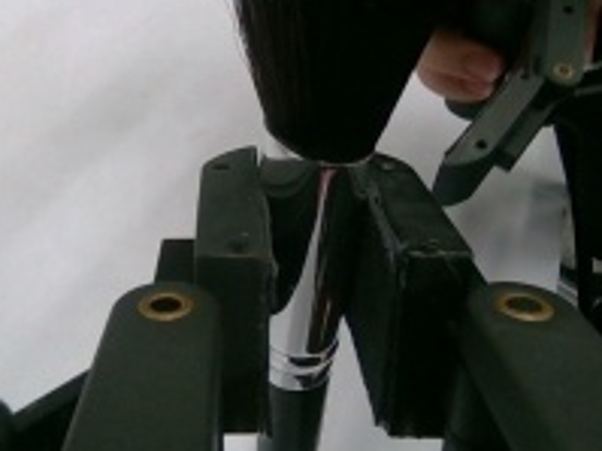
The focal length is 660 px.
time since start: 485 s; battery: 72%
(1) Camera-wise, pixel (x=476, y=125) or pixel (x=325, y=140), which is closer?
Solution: pixel (x=325, y=140)
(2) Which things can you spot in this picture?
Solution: I can see a dark-bristled brush, dark gripper jaws with brass-coloured rings, another dark mechanical part, part of a hand and a pale surface.
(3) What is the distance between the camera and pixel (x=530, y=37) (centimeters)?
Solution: about 20.5 cm
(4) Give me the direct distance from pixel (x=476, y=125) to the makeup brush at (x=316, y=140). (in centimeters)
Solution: about 10.8 cm
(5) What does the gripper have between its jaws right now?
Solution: It is holding a brush with dark bristles by its shiny silver metal collar.
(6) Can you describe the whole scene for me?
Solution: Two dark gripper jaws are closed around the shiny metal part of a brush with dark bristles, seen against a pale, whitish background. At the upper right, part of a person's hand shows beside another dark mechanical part.
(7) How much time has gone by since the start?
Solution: 485 s
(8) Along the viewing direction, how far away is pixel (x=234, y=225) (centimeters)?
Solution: about 8.5 cm
